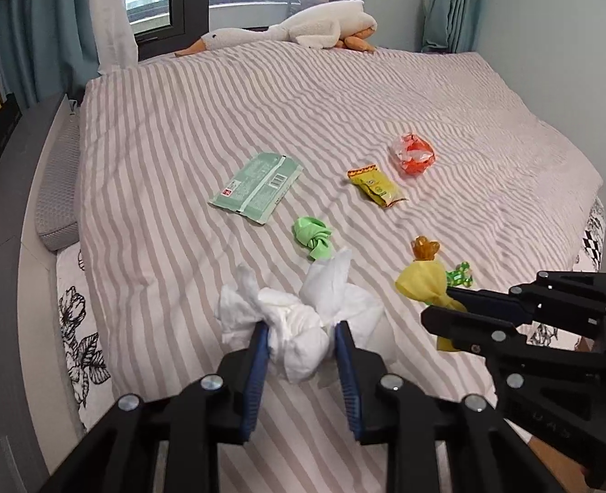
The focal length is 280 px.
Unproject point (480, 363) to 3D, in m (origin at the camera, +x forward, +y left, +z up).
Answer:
(0.261, -0.210, -0.134)

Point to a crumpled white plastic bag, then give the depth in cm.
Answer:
(296, 315), 12.2 cm

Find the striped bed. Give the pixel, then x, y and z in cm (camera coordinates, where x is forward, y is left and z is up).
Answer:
[347,101], at (64.0, -11.1, 36.9)

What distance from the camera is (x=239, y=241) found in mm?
335

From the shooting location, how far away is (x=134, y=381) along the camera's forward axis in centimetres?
19.3

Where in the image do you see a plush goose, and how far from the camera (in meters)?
(300, 30), 0.807 meters

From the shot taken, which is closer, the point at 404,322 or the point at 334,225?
the point at 404,322

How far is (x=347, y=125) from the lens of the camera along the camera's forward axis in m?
0.558

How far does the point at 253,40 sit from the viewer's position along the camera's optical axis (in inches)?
30.92

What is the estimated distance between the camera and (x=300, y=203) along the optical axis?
1.310 feet

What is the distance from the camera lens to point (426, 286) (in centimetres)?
14.3

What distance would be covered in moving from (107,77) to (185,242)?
64.9 cm

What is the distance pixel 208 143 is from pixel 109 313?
0.321m

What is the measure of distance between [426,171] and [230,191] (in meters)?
0.378

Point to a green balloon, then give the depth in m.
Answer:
[312,235], 0.344 m

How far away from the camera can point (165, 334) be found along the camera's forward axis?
0.221m

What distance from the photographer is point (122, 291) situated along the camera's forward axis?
0.901 feet

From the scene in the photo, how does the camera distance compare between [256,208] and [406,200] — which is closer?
[256,208]

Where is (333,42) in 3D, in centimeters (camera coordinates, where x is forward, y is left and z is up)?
(83.4, -11.1, 75.4)

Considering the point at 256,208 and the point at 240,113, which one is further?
the point at 240,113

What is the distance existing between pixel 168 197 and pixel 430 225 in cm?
39.5

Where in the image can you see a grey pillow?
(57, 192)

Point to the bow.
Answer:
[419,281]
